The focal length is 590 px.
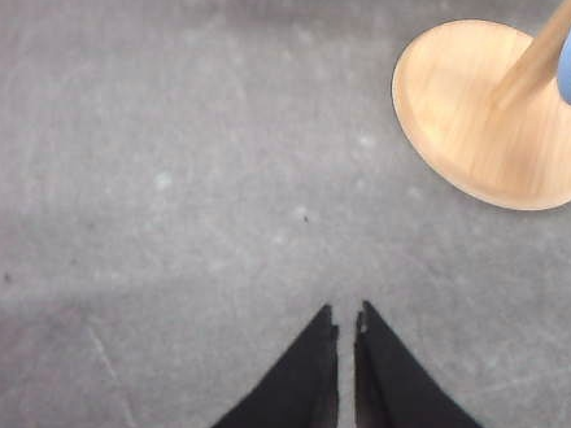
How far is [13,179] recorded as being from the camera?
31.3 cm

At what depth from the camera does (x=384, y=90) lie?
386 millimetres

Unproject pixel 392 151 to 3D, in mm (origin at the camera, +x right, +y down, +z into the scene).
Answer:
(67, -40, 365)

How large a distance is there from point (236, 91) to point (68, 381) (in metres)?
0.18

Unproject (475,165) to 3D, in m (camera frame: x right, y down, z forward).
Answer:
(0.118, -0.030, 0.357)

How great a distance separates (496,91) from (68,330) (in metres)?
0.29

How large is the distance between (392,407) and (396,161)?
0.29 m

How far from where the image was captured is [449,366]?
1.009ft

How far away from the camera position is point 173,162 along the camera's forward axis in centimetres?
33.3

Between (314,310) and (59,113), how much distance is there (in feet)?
0.57

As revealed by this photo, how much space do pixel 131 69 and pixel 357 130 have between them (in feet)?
0.46

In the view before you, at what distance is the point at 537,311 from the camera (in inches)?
13.03

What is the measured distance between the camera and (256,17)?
15.51 inches

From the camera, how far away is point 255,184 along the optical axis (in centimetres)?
33.6

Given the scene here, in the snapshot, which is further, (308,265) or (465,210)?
(465,210)

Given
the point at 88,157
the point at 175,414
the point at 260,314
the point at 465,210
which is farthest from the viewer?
the point at 465,210

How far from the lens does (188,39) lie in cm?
37.4

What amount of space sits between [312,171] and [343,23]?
0.13 metres

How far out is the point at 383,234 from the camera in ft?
1.10

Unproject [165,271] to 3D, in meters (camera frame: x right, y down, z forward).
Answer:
(-0.059, 0.029, 0.304)

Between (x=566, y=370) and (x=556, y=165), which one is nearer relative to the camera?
(x=566, y=370)

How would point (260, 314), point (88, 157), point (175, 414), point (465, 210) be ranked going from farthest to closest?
point (465, 210), point (88, 157), point (260, 314), point (175, 414)

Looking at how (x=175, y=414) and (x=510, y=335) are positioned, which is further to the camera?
(x=510, y=335)
